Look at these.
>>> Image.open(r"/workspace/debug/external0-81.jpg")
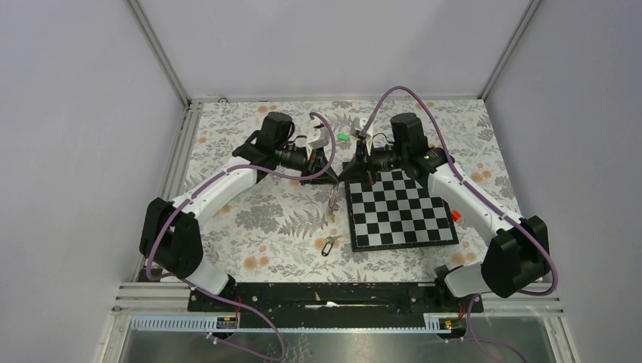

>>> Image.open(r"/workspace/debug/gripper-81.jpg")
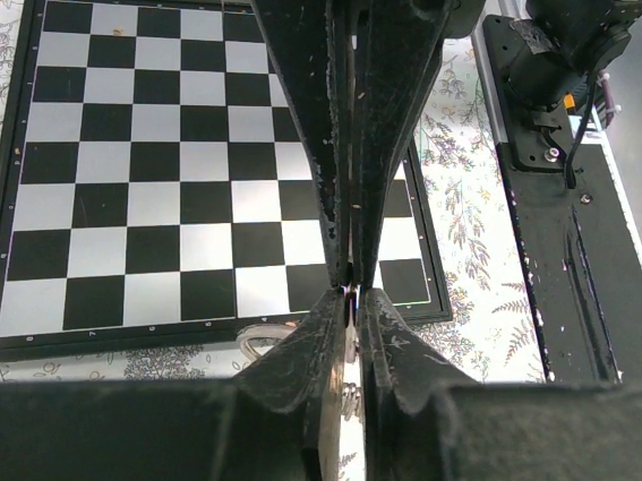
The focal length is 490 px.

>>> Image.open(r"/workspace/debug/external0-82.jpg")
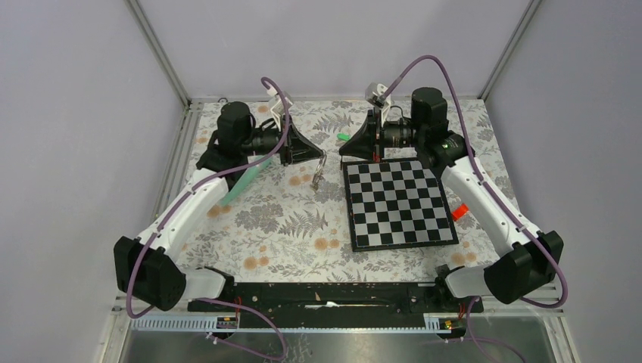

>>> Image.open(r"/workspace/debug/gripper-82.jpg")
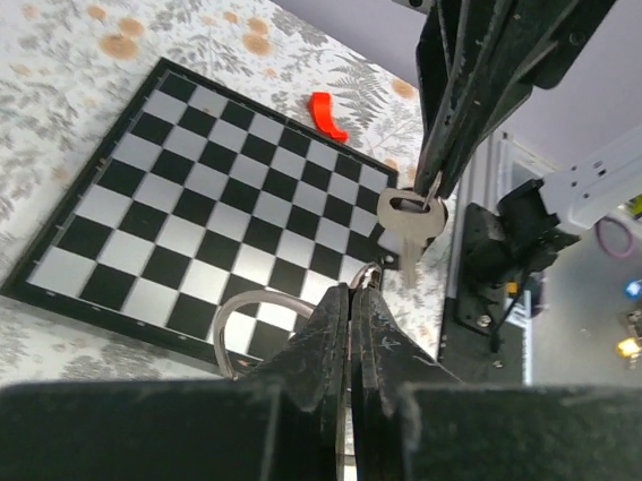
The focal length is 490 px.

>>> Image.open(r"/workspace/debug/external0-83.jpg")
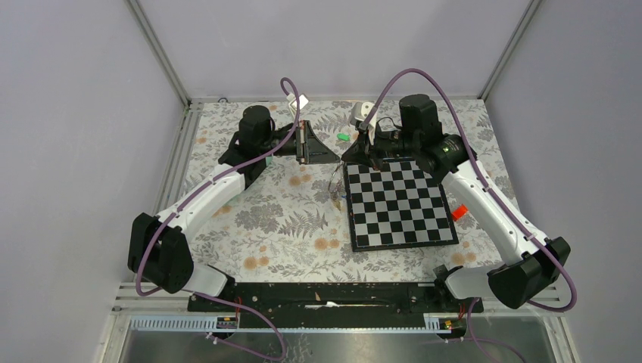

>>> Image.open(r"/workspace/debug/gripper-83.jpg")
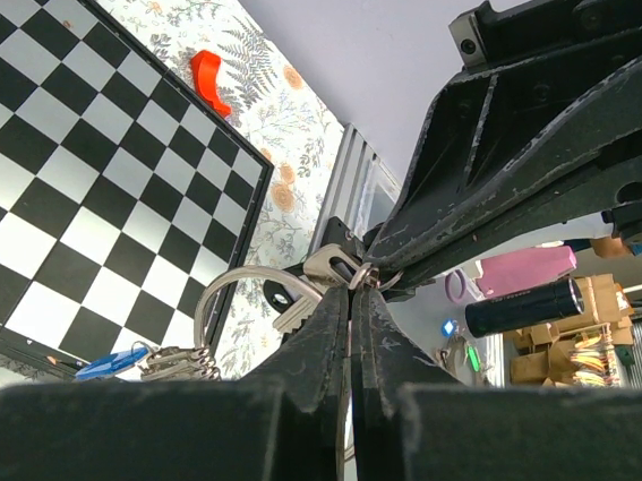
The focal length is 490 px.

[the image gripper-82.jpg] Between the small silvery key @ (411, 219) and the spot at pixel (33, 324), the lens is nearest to the small silvery key @ (411, 219).
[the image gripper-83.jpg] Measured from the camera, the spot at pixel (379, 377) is 7.8 cm away.
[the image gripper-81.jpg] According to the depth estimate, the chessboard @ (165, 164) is 37.7 cm from the camera.
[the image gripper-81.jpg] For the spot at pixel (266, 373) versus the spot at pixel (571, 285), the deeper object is the spot at pixel (571, 285).
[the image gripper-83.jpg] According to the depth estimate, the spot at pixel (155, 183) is 45.7 cm from the camera.
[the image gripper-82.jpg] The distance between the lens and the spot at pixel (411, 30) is 74.0 cm.
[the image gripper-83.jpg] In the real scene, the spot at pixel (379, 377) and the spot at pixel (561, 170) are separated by 9.3 cm, point to point.
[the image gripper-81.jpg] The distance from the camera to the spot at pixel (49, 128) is 37.6 cm.
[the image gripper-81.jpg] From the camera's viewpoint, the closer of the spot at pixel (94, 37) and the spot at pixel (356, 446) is the spot at pixel (356, 446).
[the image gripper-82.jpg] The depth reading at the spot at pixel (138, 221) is 45.9 cm.
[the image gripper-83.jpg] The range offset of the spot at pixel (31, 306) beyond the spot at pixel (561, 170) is 21.1 cm.
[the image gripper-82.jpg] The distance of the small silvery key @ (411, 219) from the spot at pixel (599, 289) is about 68.8 cm.
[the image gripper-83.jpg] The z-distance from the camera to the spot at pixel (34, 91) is 39.7 cm.
